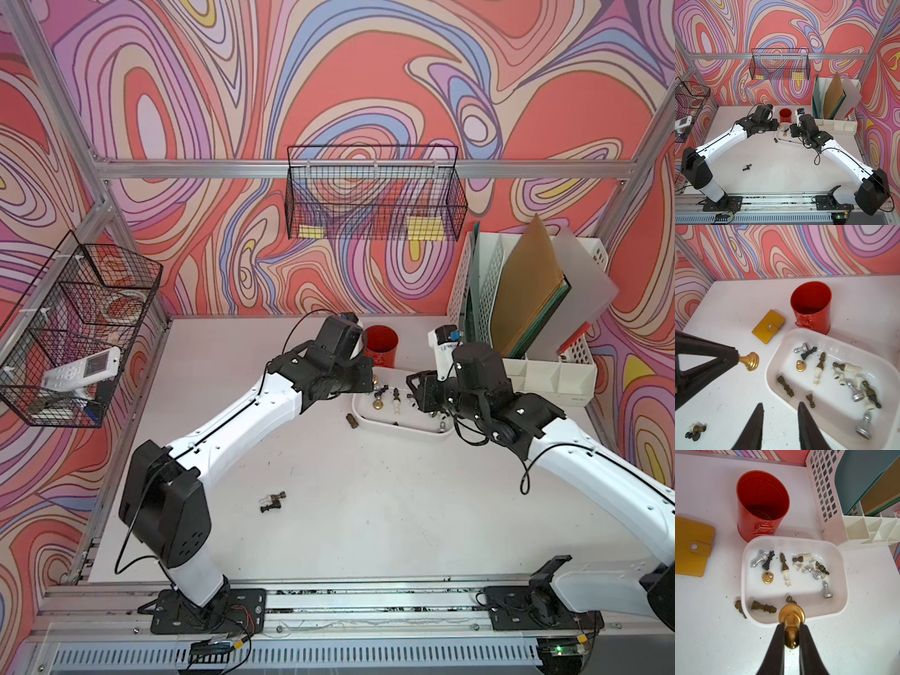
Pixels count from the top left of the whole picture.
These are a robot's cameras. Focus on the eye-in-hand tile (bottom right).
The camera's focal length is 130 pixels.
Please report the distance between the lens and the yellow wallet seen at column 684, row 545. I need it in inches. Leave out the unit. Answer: 9.7
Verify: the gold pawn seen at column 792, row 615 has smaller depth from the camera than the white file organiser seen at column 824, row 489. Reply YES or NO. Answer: YES
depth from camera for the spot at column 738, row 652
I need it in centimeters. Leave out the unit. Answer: 25.4
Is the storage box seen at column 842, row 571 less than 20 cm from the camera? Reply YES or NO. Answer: NO
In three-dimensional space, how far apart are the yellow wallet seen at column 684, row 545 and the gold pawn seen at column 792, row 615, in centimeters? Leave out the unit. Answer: 25.7
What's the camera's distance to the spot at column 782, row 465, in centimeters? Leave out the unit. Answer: 40.4
